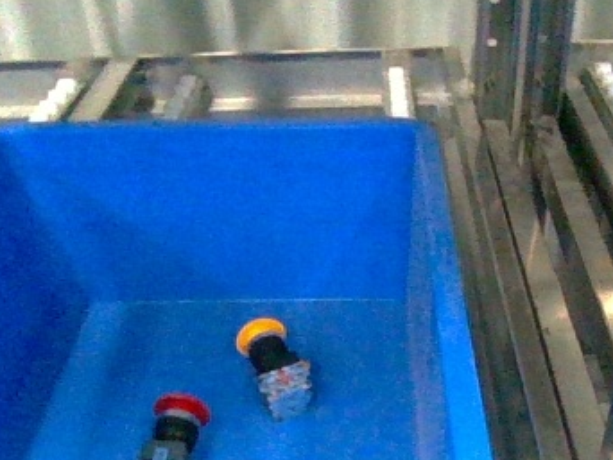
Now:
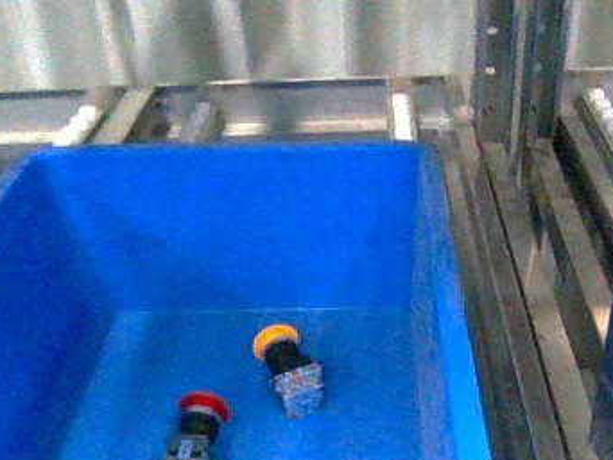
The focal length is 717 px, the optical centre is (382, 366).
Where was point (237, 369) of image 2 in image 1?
[219, 366]
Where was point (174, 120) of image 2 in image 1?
[158, 94]
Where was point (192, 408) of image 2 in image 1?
[169, 412]
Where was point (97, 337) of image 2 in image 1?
[72, 330]
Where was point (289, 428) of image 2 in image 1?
[274, 432]
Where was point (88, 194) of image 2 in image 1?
[59, 176]
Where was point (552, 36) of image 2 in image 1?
[559, 5]
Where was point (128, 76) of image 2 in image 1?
[110, 46]
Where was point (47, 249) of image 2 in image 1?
[14, 237]
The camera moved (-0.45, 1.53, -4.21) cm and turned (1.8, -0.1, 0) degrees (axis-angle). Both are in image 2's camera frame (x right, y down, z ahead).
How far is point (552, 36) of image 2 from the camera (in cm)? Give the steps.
In image 1: (559, 5)
Lens distortion: small
Without the rotation = (559, 5) rotated by (-1.8, 0.1, 0) degrees = (558, 33)
Parallax in x = 558 - 552 = 6 px, too small to triangulate
Depth by eye ~ 89.2 cm
